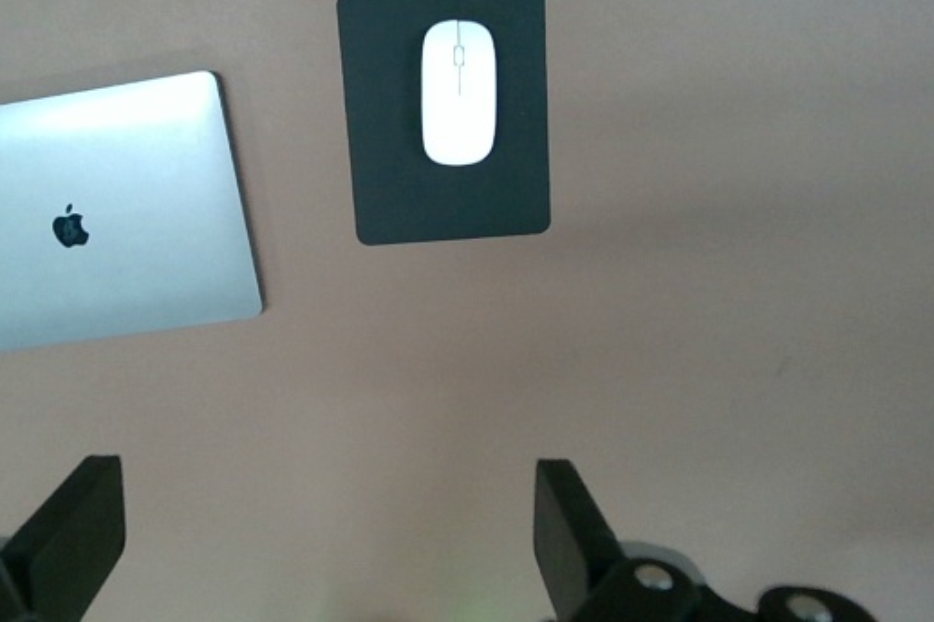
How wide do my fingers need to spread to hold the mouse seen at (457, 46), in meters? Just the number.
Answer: 0.058
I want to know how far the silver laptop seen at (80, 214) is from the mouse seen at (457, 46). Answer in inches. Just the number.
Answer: 13.6
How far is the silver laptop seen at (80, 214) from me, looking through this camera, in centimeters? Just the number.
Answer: 59.8
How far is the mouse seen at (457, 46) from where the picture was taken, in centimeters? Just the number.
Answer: 54.1
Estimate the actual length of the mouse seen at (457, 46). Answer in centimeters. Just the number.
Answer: 11.3
